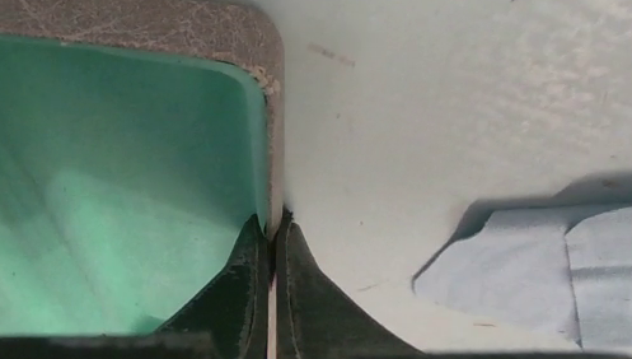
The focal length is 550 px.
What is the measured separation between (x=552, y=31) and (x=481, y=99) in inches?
0.70

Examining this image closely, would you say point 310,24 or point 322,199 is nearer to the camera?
point 310,24

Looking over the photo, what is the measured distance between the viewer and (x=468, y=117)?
0.109 meters

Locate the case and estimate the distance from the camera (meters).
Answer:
(106, 10), 0.093 meters

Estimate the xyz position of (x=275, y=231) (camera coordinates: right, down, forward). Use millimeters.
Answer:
(-10, 13, 135)

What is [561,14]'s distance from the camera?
0.090m

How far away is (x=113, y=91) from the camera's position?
0.108 meters

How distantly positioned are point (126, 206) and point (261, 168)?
0.050 metres

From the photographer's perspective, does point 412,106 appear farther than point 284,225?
No

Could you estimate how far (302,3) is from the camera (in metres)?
0.094

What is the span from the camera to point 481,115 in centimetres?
10.8

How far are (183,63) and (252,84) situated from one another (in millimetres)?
12

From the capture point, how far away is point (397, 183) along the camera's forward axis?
128 mm

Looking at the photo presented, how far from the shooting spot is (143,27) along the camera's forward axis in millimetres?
92

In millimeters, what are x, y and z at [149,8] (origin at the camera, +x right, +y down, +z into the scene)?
(-29, -30, 94)

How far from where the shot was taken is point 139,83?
10.5cm

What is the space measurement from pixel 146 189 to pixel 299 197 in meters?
0.039

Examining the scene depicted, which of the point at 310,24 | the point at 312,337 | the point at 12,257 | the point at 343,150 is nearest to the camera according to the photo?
the point at 312,337
